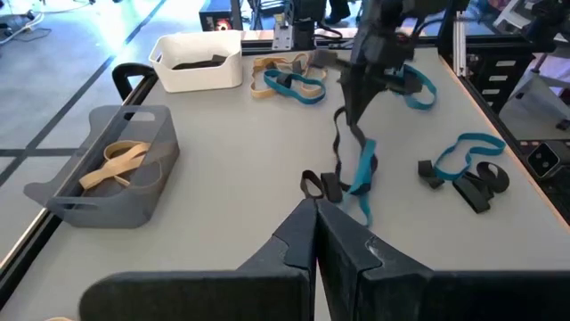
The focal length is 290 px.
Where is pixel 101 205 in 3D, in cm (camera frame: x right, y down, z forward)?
(-23.3, 5.3, 35.9)

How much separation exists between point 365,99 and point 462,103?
26.8cm

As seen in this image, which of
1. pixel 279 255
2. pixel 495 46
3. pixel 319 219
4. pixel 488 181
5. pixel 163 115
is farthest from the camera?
pixel 495 46

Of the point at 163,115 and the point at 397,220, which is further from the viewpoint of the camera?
the point at 163,115

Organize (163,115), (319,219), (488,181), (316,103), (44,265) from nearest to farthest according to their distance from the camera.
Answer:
(319,219)
(44,265)
(488,181)
(163,115)
(316,103)

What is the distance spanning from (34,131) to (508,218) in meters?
2.60

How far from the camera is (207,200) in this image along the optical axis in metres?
0.43

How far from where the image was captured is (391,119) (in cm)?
55.2

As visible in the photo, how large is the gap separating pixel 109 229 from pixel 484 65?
0.87 meters

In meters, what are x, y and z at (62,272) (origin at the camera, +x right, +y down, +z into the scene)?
(-0.285, 0.138, 0.362)

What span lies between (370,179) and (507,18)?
205.6cm

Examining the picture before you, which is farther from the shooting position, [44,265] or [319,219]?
[44,265]

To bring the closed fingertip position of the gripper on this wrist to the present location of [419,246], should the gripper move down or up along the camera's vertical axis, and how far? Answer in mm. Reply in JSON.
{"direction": "down", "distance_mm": 87}

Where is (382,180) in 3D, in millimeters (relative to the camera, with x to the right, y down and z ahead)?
(147, 27, 447)

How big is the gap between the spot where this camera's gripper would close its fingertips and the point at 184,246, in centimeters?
32.2

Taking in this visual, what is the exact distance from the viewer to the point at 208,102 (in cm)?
61.8

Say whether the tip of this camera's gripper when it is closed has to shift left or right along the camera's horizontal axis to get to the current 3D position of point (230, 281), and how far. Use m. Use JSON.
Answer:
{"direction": "left", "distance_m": 0.017}

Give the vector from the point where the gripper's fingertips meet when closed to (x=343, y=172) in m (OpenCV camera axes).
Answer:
(0.079, -0.005, 0.353)

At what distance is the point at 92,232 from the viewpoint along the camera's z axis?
40.2 cm

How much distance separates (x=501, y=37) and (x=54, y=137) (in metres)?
2.41

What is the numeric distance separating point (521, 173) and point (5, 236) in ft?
6.52

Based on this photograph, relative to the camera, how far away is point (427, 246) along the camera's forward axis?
1.206 ft

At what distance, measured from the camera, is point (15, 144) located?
187.5 cm

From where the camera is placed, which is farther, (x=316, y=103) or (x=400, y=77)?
(x=316, y=103)

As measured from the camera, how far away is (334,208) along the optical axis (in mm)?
96

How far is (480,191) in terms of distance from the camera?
0.41m

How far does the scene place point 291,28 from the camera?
79.9 cm
